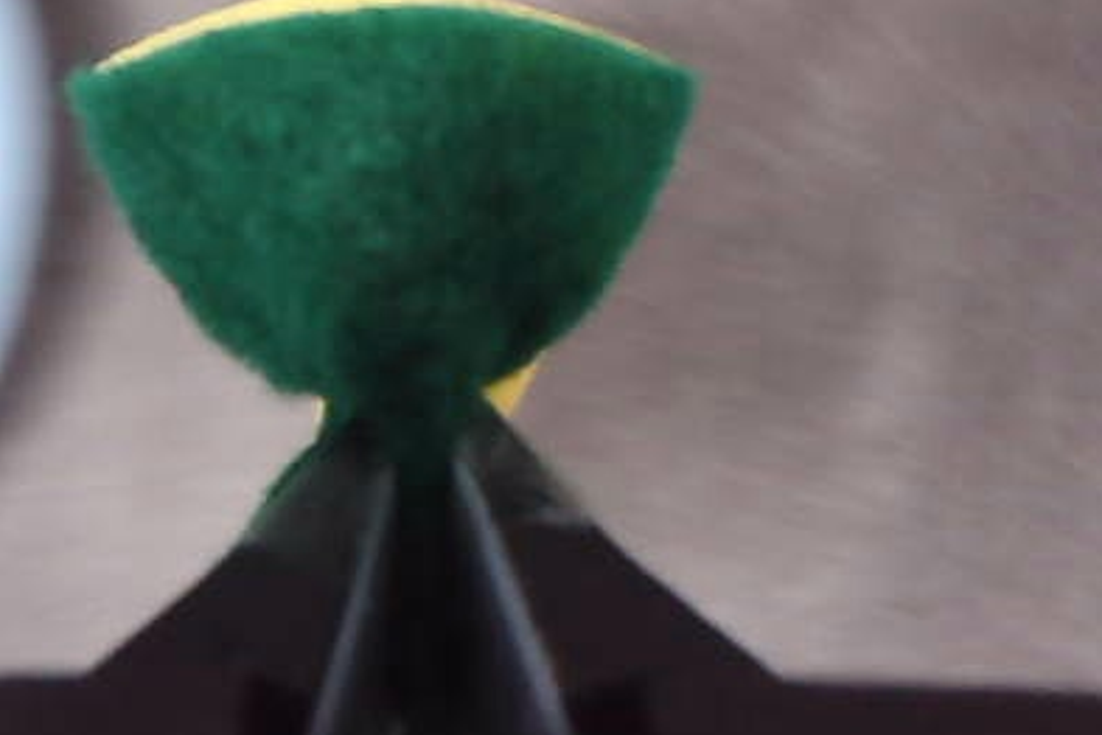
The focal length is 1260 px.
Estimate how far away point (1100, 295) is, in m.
0.223
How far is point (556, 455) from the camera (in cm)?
22.3
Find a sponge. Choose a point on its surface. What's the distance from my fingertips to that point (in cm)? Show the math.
Where the fingertips would meet: at (422, 434), depth: about 13.4 cm
Sponge: at (385, 180), depth: about 12.3 cm
Ahead = object depth - fingertip depth = 12.3 - 13.4 = -1.1 cm
Right of the fingertips: about -0.4 cm
Down from the fingertips: about -2.7 cm
Distance = sqrt(ahead^2 + right^2 + down^2) = sqrt((-1.1)^2 + (-0.4)^2 + (-2.7)^2) = 2.9 cm
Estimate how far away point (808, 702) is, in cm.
5.8
